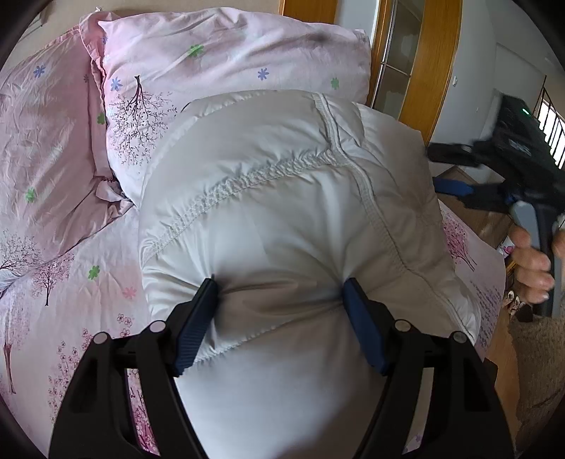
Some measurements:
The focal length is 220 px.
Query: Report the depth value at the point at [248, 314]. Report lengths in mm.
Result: The camera is 102 millimetres from the point at [248, 314].
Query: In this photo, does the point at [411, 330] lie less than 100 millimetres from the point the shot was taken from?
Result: yes
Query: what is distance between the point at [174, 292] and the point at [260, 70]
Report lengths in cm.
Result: Just about 30.8 centimetres.
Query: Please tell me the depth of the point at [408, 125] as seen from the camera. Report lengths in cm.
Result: The depth is 129.3 centimetres.
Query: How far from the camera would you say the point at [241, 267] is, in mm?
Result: About 111 millimetres.
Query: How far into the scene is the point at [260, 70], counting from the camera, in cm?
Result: 25.5 centimetres from the camera.
